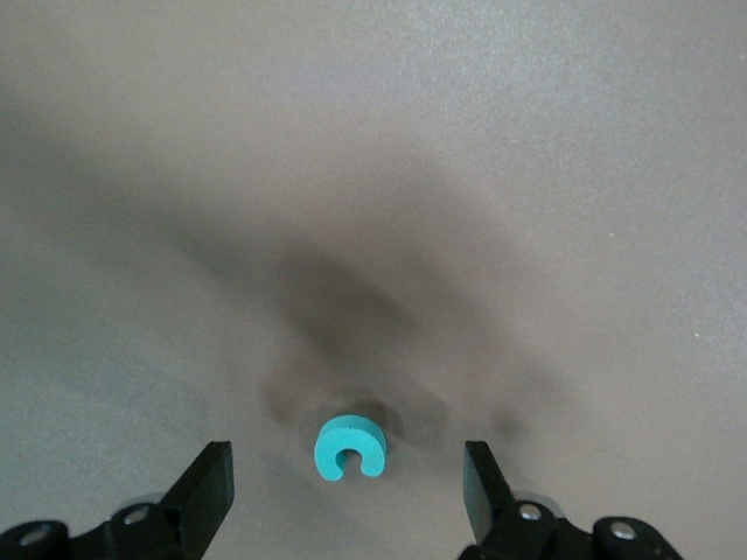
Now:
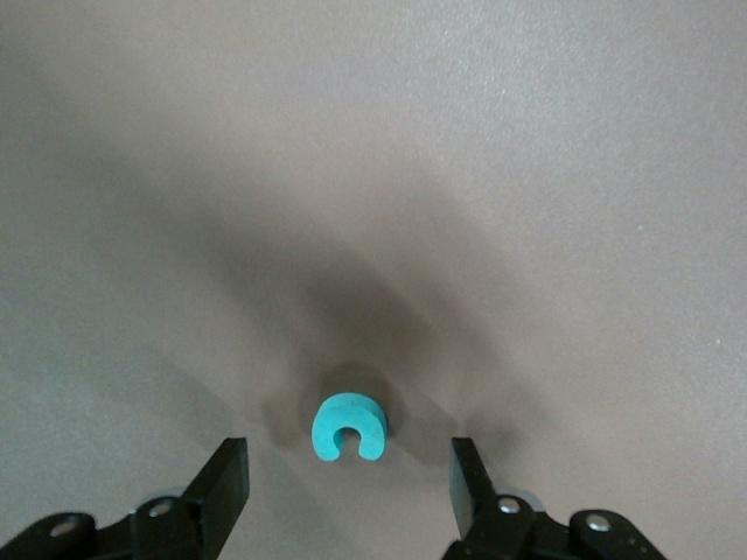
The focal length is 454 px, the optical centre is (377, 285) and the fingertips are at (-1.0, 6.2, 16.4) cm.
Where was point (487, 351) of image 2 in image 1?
[493, 338]
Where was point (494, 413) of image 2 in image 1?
[505, 406]
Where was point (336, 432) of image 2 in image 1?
[338, 453]
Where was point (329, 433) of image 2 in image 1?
[331, 455]
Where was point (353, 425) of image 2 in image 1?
[353, 446]
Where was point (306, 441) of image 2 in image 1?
[307, 449]
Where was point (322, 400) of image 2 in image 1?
[322, 419]
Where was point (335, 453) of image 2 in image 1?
[338, 473]
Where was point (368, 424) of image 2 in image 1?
[367, 444]
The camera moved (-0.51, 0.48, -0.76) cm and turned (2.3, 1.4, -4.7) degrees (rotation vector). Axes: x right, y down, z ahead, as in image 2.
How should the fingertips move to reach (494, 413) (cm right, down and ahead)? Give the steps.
Match in image 1: (505, 406)
Lens distortion: small
With the camera's turn undone = (505, 406) rotated by (-2.3, -1.4, 4.7) degrees = (483, 435)
Parallax in y = 435 − 413 = 22 px
Pixels from centre = 435 − 285 = 150 px
Depth = (focal length × move down − pixels from centre × move ahead) ÷ parallax = (454 × 0.48 − 150 × (-0.76)) ÷ 22 = (217.92 − (-114)) ÷ 22 = 331.92 ÷ 22 = 15.1 cm
Right of the camera = (x − centre x) × depth ÷ focal length = (494 − 377) × 15.1 ÷ 454 = 3.9 cm
Down from the camera = (y − centre y) × depth ÷ focal length = (413 − 285) × 15.1 ÷ 454 = 4.3 cm
Offset = (right, down, depth) − fingertips = (3.9, 4.3, 15.1) − (-1.0, 6.2, 16.4) = (4.9, -1.9, -1.3) cm
If I closed now, would that point be between the fingertips? no
